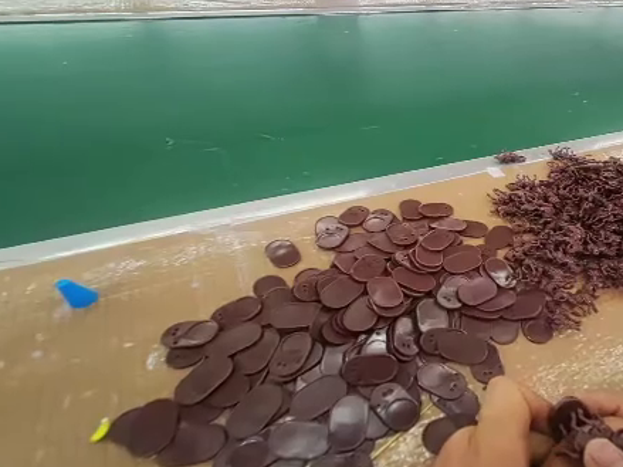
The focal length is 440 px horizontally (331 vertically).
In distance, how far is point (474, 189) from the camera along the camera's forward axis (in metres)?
0.420

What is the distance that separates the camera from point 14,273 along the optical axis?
0.427 meters

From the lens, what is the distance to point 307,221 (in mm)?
419

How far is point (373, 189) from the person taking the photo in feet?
1.487

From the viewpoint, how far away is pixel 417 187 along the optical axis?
437 mm

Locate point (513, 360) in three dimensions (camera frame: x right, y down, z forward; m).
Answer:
(0.139, 0.119, 0.310)

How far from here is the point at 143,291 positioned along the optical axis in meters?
0.397

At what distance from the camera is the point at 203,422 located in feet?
1.059

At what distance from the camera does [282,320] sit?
0.349 meters

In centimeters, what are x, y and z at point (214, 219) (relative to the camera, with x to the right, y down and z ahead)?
(-8.0, -2.0, 44.5)

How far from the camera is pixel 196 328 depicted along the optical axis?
36.2 cm

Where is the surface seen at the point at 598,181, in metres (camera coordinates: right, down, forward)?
(0.282, -0.062, 0.384)
